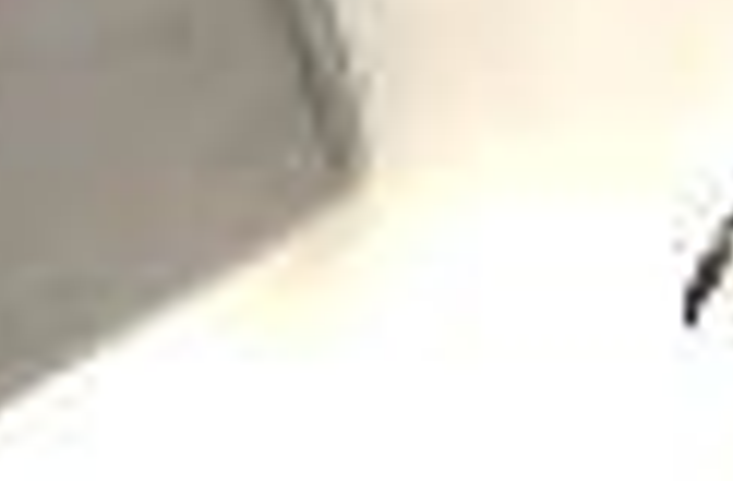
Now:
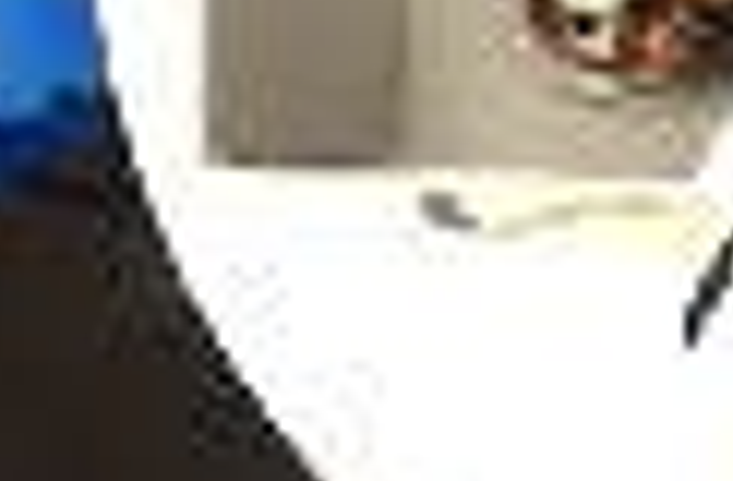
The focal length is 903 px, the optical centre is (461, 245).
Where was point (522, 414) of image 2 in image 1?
out of view
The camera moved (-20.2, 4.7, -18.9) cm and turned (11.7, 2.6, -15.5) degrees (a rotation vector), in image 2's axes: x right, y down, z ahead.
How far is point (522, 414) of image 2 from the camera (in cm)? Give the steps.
Same point in image 1: out of view, so can't triangulate
Estimated depth ≈ 45.6 cm
